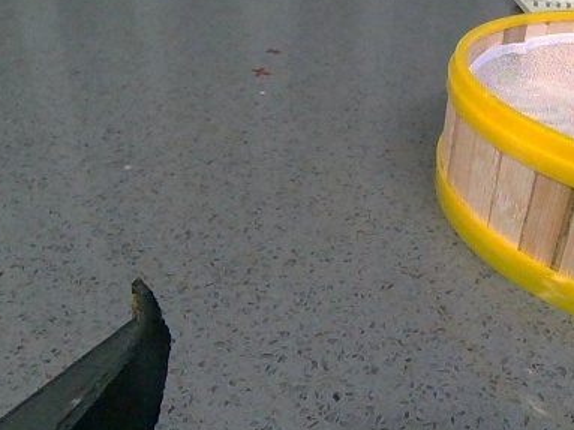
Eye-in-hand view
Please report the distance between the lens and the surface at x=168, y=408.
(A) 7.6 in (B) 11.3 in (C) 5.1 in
(A) 7.6 in
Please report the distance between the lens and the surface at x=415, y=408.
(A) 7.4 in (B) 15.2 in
(A) 7.4 in
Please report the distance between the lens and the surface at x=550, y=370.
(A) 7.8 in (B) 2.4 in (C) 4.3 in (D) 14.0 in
(A) 7.8 in
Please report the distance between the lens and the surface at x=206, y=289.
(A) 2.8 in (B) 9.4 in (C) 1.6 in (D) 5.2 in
(B) 9.4 in
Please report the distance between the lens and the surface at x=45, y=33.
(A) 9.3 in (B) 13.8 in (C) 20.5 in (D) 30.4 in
(C) 20.5 in
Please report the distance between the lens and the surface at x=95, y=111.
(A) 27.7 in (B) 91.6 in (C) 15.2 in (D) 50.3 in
(C) 15.2 in
